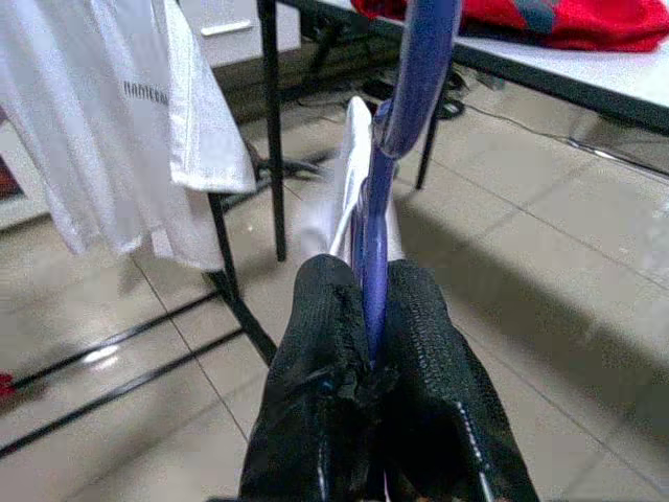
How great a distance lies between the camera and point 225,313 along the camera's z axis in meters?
1.022

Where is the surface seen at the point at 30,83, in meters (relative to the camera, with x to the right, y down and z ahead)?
(-0.434, -0.236, 0.606)

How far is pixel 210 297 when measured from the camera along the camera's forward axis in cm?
105.3

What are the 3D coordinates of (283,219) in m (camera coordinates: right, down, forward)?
(-0.125, -0.072, 1.048)

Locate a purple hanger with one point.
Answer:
[413, 73]

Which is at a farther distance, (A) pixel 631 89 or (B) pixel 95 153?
(B) pixel 95 153

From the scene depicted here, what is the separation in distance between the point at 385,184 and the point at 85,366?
1048 mm

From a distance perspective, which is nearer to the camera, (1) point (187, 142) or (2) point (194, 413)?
(1) point (187, 142)

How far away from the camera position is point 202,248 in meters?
0.769

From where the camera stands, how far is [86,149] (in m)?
0.659

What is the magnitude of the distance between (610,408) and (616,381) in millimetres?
68

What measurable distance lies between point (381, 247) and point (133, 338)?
103.8 centimetres

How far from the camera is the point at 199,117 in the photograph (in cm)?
57.7

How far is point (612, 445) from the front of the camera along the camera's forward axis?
81.5cm

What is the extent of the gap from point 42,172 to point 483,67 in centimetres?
69.3

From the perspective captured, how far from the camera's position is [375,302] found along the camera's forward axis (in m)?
0.074

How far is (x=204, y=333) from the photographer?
0.982m
